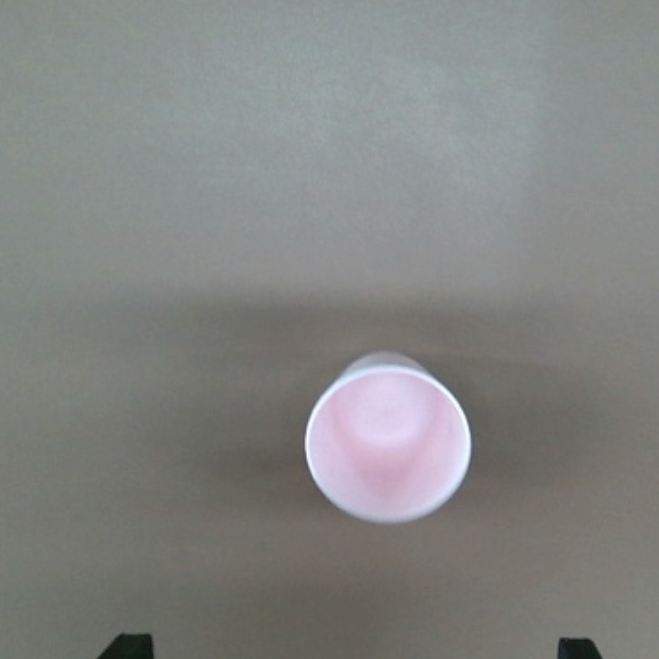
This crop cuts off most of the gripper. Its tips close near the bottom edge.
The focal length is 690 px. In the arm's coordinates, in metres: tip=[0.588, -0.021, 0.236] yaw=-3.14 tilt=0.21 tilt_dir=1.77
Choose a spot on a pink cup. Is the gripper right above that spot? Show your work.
Pink cup: at (386, 430)
Where the gripper would land: (365, 385)
Gap right in the picture ≈ 0.012 m
Gap up in the picture ≈ -0.028 m
Picture right, in the arm's axes = (cos(yaw), sin(yaw)) = (cos(-3.14), sin(-3.14)) = (-1.000, -0.002)
Picture up, in the arm's axes = (-sin(yaw), cos(yaw)) = (0.002, -1.000)
Move = gap right × picture right + gap up × picture up = 0.012 × (-1.000, -0.002) + (-0.028) × (0.002, -1.000) = (-0.012, 0.028) m
Target = tip + move = (0.588, -0.021) + (-0.012, 0.028) = (0.576, 0.007) m
Distance to move = √((-0.012)² + 0.028²) = 0.030 m
Lined up (within 0.02 m)? 0.030 ≥ 0.02, so no
